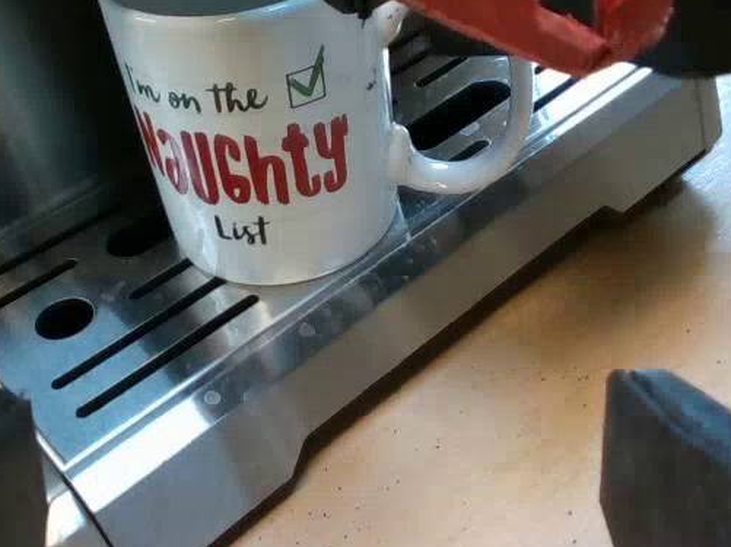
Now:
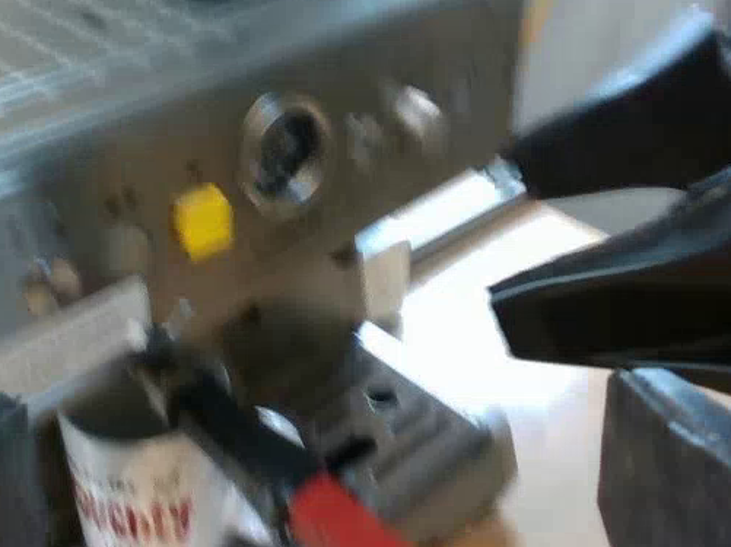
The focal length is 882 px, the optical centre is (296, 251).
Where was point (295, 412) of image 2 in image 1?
hidden
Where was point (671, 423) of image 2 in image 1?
on the gripper
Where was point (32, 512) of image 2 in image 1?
on the gripper
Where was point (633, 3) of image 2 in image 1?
out of view
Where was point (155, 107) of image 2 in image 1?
out of view
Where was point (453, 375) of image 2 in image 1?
hidden
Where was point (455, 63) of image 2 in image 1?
out of view
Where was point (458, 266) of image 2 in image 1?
out of view
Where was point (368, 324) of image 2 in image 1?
out of view
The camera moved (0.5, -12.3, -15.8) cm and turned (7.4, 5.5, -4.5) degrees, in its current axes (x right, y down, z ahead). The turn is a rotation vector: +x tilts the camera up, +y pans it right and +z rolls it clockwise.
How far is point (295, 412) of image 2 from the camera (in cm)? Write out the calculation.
In image 1: hidden, so can't triangulate
Estimated depth ~ 54.6 cm
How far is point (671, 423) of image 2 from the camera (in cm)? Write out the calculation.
In image 1: it moves with the camera, so can't triangulate
Estimated depth ~ 9.8 cm
